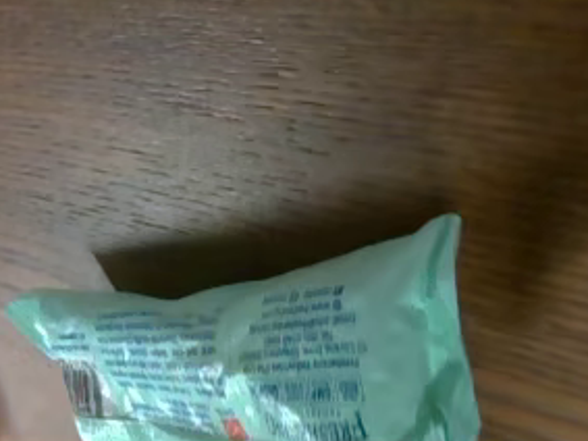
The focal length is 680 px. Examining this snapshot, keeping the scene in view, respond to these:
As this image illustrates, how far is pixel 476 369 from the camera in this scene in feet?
0.402

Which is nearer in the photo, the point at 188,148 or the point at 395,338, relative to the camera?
the point at 395,338

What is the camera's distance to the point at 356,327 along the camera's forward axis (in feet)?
0.318

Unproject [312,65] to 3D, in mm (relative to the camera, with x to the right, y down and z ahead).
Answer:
(4, -26, 115)

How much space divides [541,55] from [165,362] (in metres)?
0.081

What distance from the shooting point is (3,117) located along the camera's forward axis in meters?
0.171

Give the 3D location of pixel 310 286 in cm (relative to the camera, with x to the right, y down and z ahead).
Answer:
(0.3, 1.0, 10.6)

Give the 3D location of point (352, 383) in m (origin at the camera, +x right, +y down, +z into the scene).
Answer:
(0.009, 0.024, 0.097)

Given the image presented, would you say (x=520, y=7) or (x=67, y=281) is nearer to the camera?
(x=520, y=7)

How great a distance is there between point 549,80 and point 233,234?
7.4cm

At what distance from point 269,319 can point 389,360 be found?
0.022m

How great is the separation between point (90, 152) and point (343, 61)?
0.072 meters

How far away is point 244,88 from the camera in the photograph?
0.411ft

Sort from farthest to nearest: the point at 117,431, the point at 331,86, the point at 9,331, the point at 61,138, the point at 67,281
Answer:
the point at 9,331 → the point at 67,281 → the point at 61,138 → the point at 117,431 → the point at 331,86

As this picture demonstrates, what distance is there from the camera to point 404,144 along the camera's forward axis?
111 millimetres

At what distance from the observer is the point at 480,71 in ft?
0.322

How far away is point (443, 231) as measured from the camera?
0.099 metres

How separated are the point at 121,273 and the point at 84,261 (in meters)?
0.013

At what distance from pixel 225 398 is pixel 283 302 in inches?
0.77

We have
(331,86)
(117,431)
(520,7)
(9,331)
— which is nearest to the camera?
(520,7)

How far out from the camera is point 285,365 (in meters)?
0.103

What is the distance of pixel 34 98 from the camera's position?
16.1cm

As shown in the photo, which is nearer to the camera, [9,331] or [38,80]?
[38,80]
